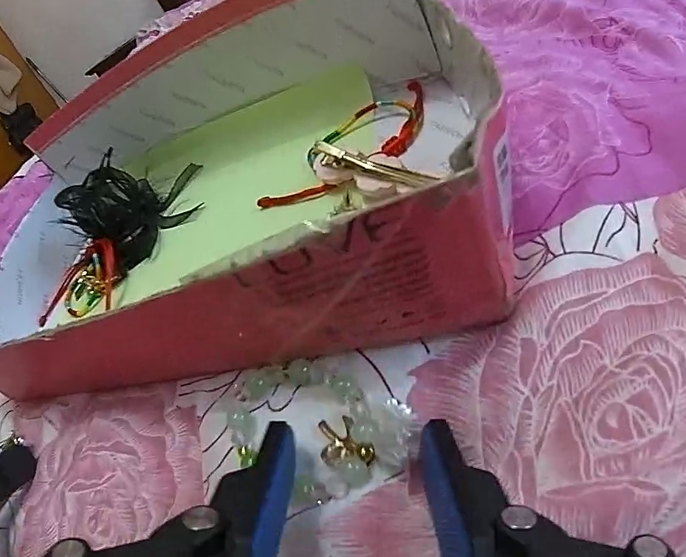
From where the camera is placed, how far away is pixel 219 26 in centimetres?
20.2

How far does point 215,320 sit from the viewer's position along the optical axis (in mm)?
123

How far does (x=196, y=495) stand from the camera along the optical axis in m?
0.12

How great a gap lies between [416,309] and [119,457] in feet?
0.40

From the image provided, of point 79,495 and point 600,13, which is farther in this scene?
point 600,13

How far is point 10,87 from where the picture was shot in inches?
64.94

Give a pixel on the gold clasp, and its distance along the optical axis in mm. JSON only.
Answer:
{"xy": [348, 441], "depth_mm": 115}

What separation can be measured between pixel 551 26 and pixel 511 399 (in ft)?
0.73

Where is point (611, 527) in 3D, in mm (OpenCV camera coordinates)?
(57, 51, 72)

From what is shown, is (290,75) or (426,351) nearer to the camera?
(426,351)

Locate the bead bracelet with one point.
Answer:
(311, 379)

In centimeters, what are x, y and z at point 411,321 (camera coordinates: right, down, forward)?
(1.9, 1.2, 12.3)

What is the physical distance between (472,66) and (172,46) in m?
0.16

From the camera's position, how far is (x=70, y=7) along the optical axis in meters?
1.62

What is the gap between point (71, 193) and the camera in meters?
0.22

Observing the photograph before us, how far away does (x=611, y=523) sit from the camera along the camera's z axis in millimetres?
73

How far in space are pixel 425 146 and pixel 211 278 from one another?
115 mm

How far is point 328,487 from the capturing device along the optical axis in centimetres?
10.8
